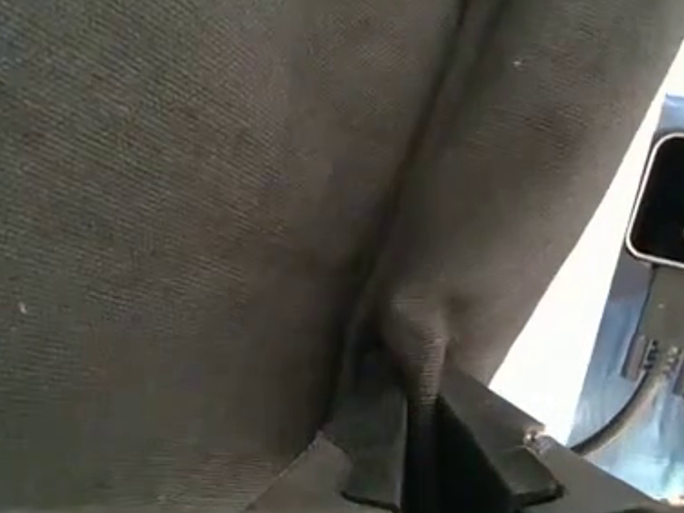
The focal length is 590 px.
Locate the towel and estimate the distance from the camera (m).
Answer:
(393,348), 0.103 m

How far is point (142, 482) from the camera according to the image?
0.099 m

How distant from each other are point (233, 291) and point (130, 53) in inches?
1.61

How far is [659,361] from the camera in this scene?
204mm

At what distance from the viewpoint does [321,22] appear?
0.317ft

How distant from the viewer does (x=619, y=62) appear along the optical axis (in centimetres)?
11.5

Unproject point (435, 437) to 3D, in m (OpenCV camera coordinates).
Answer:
(0.014, 0.027, 0.085)

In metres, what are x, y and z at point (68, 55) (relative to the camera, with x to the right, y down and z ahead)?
(-0.034, -0.025, 0.075)

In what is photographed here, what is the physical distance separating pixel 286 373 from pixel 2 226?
5.6cm

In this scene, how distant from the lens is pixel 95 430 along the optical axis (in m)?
0.092

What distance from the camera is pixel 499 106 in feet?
0.364

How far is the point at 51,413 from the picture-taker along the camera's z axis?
3.43 inches

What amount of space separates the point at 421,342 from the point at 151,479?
0.171 feet

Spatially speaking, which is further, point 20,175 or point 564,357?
point 564,357

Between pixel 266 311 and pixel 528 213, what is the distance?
5.4 cm

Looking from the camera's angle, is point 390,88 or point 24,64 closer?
point 24,64

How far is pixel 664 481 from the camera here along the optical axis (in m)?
0.702
